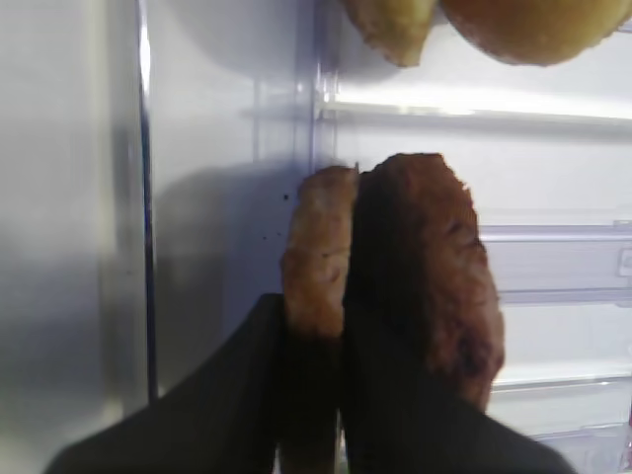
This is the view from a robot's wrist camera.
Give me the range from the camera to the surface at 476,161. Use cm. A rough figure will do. 19 centimeters.
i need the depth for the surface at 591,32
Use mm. 109 millimeters.
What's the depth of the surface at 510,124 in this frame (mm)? 193 millimeters.
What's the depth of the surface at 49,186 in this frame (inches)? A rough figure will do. 6 inches.
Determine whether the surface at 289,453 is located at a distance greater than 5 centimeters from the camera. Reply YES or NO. YES.
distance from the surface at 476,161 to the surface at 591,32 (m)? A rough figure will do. 0.09 meters.
